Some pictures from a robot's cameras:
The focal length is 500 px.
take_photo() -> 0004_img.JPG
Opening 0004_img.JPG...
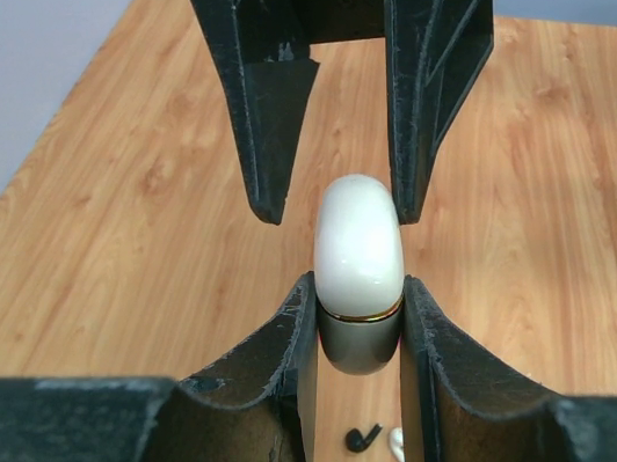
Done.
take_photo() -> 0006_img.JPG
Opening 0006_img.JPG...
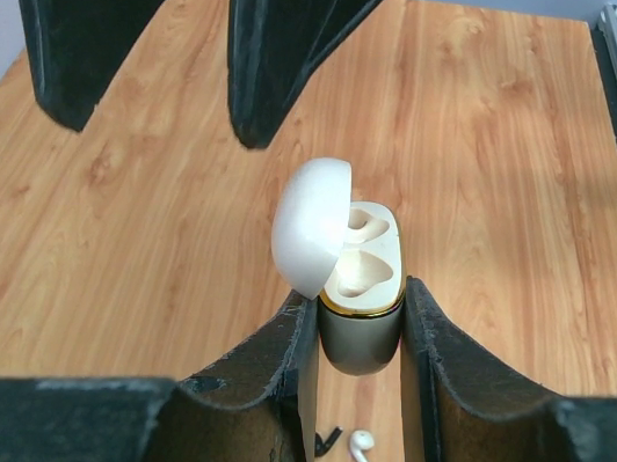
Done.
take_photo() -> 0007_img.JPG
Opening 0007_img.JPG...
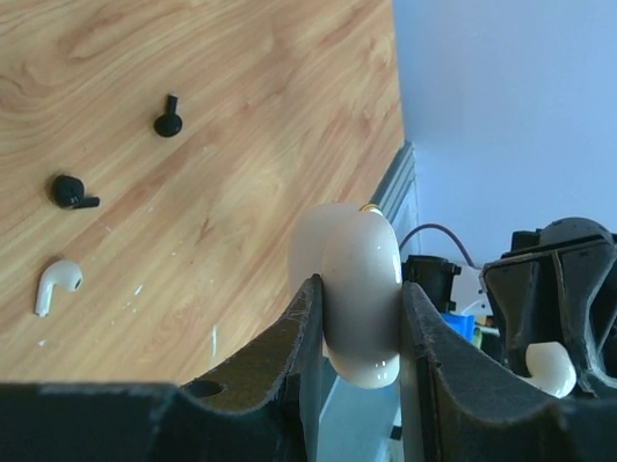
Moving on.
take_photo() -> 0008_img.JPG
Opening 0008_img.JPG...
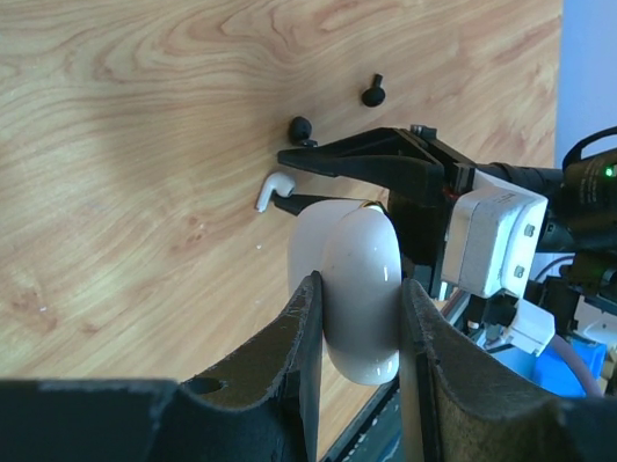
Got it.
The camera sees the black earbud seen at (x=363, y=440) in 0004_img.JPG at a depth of 38.8cm.
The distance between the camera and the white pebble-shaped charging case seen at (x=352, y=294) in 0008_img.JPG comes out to 13.2cm.
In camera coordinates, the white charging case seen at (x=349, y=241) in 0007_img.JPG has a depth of 13.5cm.
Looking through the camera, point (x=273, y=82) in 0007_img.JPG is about 46.7cm away.
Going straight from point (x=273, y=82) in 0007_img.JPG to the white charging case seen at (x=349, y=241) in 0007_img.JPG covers 36.2cm.
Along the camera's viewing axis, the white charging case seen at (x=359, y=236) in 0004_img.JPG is 12.1cm out.
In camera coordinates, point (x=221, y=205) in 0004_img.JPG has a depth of 53.5cm.
